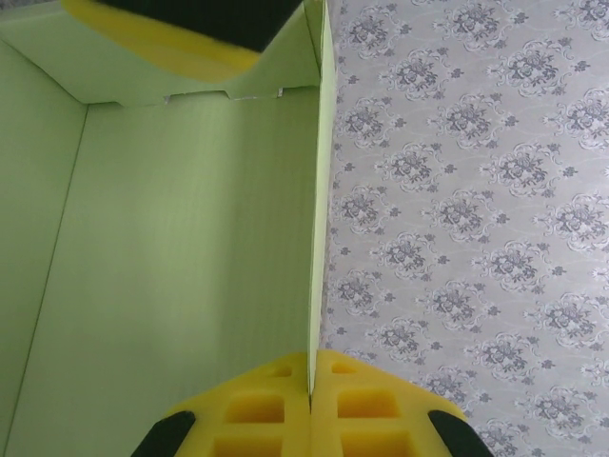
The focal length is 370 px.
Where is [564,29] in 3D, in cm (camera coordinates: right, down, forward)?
(29.3, -22.5, 41.6)

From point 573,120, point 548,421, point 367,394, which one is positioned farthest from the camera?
point 548,421

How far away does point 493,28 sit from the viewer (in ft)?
1.437

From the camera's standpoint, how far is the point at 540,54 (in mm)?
425

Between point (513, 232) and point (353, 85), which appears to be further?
point (353, 85)

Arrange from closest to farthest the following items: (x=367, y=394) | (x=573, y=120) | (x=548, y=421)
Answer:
(x=367, y=394), (x=573, y=120), (x=548, y=421)

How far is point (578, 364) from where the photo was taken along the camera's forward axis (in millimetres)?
442

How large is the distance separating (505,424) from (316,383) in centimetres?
52.4

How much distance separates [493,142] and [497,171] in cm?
3.6

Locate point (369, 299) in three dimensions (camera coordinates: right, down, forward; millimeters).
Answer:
(89, 98, 516)

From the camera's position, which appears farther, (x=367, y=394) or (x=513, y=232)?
(x=513, y=232)

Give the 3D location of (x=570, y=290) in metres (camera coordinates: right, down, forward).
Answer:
(0.315, 0.074, 0.438)

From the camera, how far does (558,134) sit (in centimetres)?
42.7

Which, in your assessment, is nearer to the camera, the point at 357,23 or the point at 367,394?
the point at 367,394

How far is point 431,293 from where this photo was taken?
1.604ft

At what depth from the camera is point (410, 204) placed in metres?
0.487

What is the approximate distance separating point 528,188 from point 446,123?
0.412ft

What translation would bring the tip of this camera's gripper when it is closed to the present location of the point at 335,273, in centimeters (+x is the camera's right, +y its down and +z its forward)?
(4.1, 2.8, 43.4)

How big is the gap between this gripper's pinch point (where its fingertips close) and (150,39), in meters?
0.081

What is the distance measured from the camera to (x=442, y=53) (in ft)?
1.502

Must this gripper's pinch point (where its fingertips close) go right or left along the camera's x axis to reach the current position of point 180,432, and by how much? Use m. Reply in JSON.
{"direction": "left", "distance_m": 0.021}

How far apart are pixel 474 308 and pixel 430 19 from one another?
1.209 ft

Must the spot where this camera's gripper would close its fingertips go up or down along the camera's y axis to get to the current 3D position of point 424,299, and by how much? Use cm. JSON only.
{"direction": "down", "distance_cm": 5.8}

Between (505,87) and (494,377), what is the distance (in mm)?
362

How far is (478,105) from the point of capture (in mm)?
451

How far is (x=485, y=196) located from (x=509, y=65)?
157mm

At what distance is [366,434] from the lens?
0.199 ft
